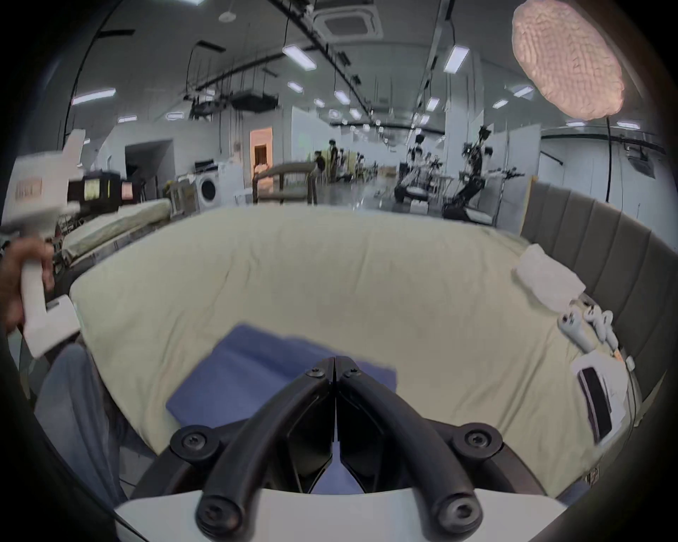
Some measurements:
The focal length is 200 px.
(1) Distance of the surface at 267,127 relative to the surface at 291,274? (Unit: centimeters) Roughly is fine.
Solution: 815 centimeters
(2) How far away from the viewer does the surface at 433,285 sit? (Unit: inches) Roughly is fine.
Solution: 16 inches
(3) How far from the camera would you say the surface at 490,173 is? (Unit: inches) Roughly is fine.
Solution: 71 inches
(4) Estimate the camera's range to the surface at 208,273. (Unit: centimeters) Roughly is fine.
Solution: 44 centimeters
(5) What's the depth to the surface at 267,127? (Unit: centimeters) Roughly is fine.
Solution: 595 centimeters
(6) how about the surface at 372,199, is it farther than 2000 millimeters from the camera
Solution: yes
